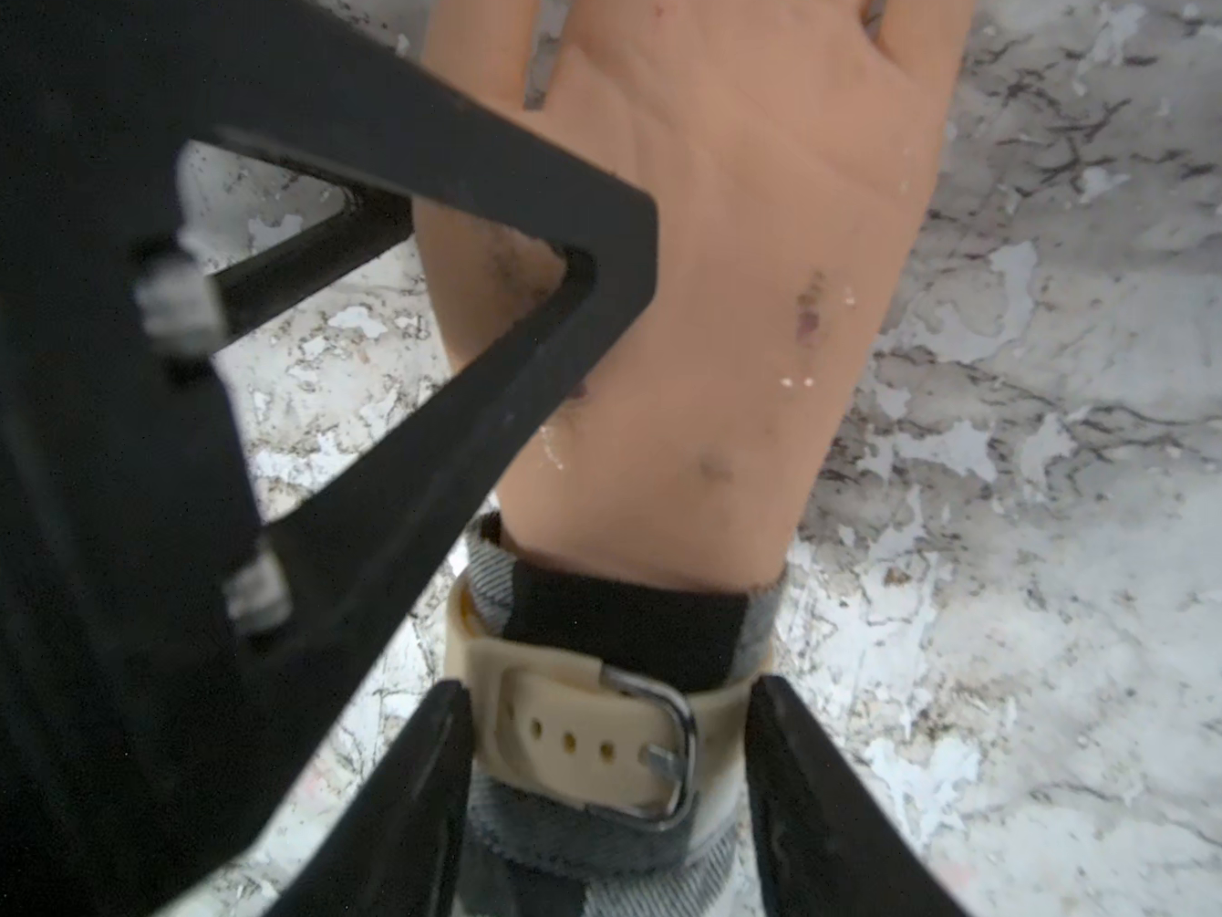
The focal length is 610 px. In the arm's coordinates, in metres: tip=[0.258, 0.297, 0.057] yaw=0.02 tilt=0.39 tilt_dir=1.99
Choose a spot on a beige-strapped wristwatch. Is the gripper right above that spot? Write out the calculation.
Beige-strapped wristwatch: at (572, 742)
Spot straight below the gripper: (597, 719)
Gap right in the image ≈ -0.002 m
Gap up in the image ≈ 0.000 m
Image right, in the arm's axes = (cos(yaw), sin(yaw)) = (cos(0.02), sin(0.02)) = (1.000, 0.020)
Image up, in the arm's axes = (-sin(yaw), cos(yaw)) = (-0.020, 1.000)
Move = gap right × image right + gap up × image up = -0.002 × (1.000, 0.020) + 0.000 × (-0.020, 1.000) = (-0.002, 0.000) m
New position = tip + move = (0.258, 0.297) + (-0.002, 0.000) = (0.256, 0.297) m
Distance to move = √((-0.002)² + 0.000²) = 0.002 m
Lined up (within 0.02 m)? 0.002 < 0.02, so yes
